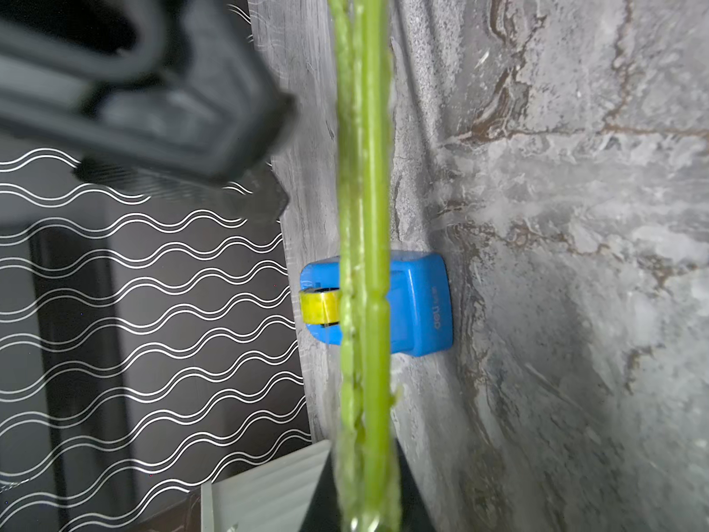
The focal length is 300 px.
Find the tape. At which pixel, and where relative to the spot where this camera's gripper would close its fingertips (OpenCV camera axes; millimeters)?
(414, 304), offset (24, -29, 51)

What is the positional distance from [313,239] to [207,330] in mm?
205

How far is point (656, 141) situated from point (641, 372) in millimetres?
67

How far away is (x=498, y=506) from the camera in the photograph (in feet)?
0.525

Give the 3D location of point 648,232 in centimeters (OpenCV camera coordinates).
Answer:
(8.9, -0.9, 8.4)

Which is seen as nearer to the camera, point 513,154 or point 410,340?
point 513,154

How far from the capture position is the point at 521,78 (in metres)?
0.108

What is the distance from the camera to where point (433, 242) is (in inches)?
6.55

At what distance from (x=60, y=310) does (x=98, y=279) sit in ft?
0.150

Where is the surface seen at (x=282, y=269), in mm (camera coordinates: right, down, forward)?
(-108, 3, 462)

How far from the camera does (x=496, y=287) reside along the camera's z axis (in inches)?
5.31

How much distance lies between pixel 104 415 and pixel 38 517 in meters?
0.104

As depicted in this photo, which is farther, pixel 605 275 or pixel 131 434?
pixel 131 434

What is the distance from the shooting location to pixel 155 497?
408mm

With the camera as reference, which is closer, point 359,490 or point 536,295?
point 359,490

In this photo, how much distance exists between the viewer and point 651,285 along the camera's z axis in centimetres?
8.5

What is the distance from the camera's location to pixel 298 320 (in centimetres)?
44.4

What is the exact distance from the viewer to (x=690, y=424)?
84mm
